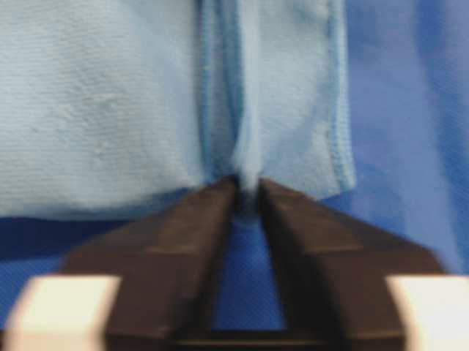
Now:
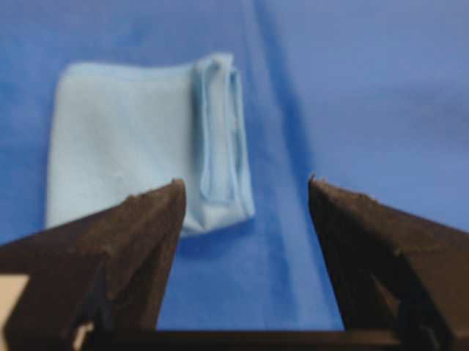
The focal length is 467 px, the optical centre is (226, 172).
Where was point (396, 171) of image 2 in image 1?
out of view
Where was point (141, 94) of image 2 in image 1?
out of view
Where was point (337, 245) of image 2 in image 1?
on the gripper
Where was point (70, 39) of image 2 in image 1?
out of view
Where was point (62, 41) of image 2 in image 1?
out of view
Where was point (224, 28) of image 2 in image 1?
out of view
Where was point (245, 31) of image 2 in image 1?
out of view
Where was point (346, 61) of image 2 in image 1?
out of view
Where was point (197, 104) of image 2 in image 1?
out of view
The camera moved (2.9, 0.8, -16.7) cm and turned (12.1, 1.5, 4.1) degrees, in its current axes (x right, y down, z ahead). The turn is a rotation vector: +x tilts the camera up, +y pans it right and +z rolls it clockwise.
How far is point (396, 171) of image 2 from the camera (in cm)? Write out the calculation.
Same point in image 1: out of view, so can't triangulate
Depth by eye ≈ 34.3 cm
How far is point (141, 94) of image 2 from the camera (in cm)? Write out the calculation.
Same point in image 1: out of view, so can't triangulate
Depth by eye ≈ 35.8 cm
